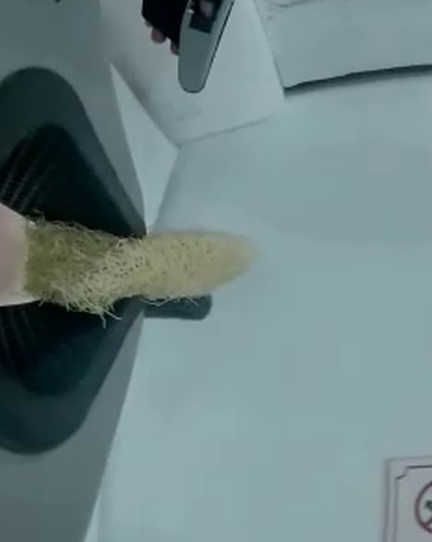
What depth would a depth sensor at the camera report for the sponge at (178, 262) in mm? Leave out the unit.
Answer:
121
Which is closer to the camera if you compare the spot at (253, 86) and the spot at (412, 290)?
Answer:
spot at (412, 290)
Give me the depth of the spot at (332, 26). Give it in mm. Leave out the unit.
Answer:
390
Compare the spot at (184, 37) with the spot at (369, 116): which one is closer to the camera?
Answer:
spot at (184, 37)
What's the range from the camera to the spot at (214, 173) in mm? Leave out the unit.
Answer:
517
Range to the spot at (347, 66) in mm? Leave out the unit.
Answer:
447
